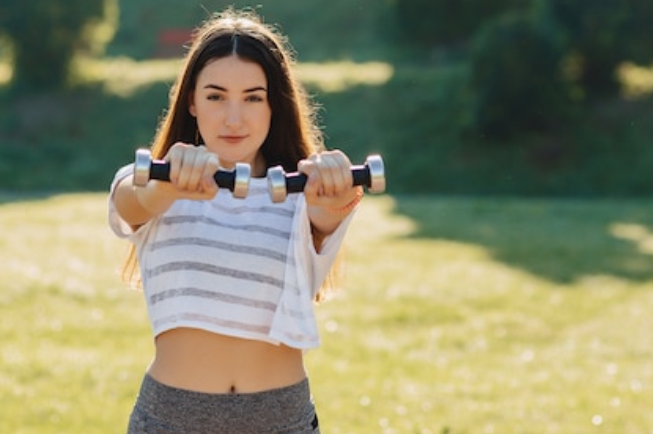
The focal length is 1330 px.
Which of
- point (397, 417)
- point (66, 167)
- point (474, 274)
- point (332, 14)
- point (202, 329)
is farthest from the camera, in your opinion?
point (332, 14)

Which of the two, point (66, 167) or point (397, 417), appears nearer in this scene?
point (397, 417)

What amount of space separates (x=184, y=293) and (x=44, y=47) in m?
21.1

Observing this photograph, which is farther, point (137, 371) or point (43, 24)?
point (43, 24)

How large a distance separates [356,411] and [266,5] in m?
24.6

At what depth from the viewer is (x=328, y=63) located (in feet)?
92.4

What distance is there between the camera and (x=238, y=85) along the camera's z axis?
3593mm

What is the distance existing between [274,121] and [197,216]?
38 cm

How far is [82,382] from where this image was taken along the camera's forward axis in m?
8.08

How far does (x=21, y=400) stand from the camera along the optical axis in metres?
7.60

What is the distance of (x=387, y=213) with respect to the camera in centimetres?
1732

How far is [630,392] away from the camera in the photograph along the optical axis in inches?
324

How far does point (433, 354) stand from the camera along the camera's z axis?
9.31m

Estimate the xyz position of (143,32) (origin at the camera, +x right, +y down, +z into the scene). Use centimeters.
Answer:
(-417, -423, 3040)

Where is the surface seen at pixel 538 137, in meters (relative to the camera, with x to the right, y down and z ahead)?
(3.60, -1.35, 22.58)

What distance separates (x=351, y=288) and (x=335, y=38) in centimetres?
1892

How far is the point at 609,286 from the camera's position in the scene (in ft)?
39.3

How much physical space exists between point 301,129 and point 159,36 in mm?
26942

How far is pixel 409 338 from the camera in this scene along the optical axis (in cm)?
980

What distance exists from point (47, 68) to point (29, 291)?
543 inches

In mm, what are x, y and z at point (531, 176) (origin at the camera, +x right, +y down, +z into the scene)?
(3374, -662, 22005)

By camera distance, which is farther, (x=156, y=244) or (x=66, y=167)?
(x=66, y=167)

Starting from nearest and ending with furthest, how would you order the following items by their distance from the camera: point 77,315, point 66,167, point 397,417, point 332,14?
point 397,417 < point 77,315 < point 66,167 < point 332,14
